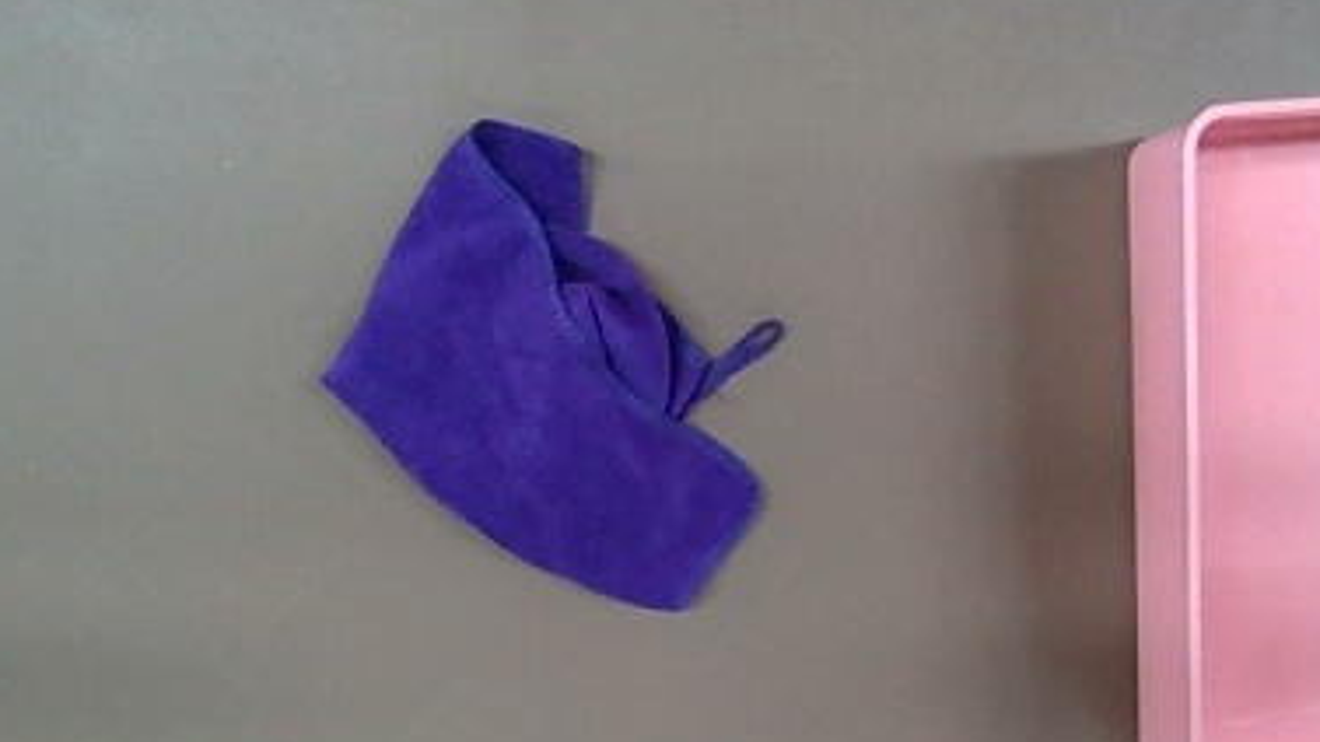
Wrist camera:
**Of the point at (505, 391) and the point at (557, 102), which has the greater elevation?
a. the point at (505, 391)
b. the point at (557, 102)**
a

